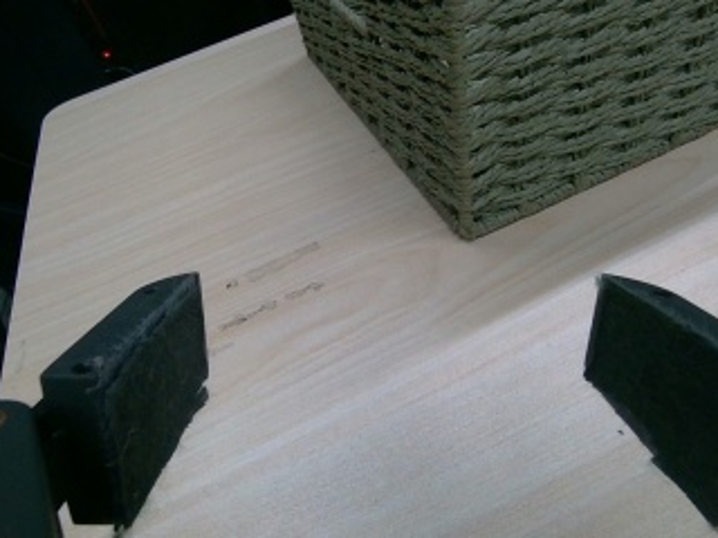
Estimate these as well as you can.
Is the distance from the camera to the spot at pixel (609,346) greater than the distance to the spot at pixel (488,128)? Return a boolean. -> False
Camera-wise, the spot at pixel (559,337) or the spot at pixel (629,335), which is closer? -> The nearer one is the spot at pixel (629,335).
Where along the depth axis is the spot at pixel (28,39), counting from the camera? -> About 99.8 cm.
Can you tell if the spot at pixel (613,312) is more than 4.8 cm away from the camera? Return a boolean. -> True
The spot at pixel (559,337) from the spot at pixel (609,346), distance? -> It's about 10.1 cm.
